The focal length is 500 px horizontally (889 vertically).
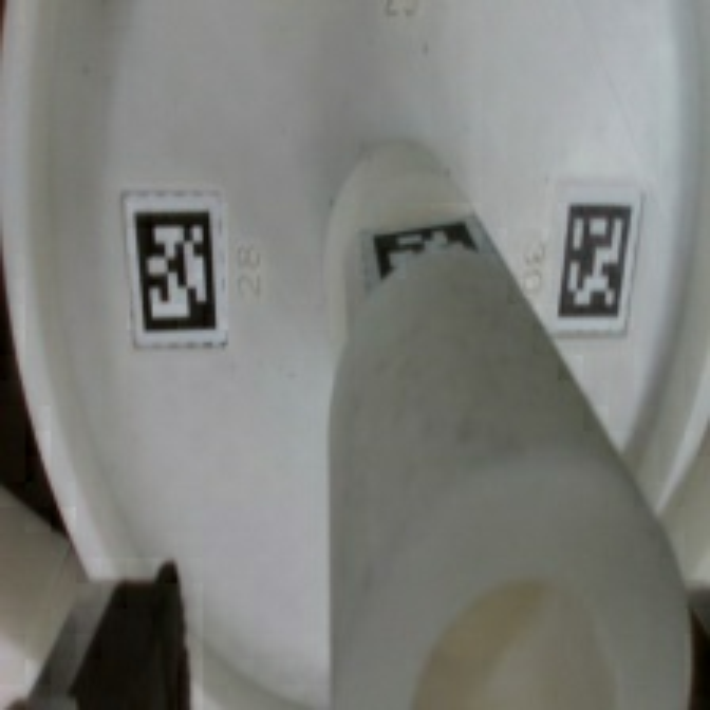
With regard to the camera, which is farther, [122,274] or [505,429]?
[122,274]

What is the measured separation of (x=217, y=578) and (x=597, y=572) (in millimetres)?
132

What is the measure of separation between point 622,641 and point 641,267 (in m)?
0.119

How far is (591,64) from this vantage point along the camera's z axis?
146mm

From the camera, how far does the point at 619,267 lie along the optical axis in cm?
16.0

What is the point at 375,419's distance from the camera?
0.246 feet

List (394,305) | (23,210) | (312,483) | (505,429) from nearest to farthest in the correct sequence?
(505,429) → (394,305) → (23,210) → (312,483)

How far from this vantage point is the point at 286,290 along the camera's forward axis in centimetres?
14.9

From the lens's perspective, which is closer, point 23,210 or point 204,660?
point 23,210

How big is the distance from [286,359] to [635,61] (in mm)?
115

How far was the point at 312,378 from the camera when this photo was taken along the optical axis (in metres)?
0.156

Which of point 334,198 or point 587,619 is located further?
point 334,198

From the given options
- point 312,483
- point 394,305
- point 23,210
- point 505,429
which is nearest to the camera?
point 505,429

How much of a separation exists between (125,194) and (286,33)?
5.1 centimetres

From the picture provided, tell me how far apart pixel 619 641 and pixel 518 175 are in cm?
10.1

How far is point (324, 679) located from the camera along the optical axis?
179 mm

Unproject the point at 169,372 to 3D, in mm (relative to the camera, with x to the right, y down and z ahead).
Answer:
(-57, 4, 150)

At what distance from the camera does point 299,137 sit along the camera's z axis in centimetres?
14.1

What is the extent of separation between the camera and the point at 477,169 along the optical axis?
5.86 inches

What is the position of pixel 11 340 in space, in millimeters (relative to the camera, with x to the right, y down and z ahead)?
(-103, -1, 148)

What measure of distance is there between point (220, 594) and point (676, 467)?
0.503 feet

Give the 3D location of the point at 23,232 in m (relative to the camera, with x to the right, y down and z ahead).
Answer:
(-0.087, -0.017, 0.130)

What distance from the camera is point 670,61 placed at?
0.148 meters
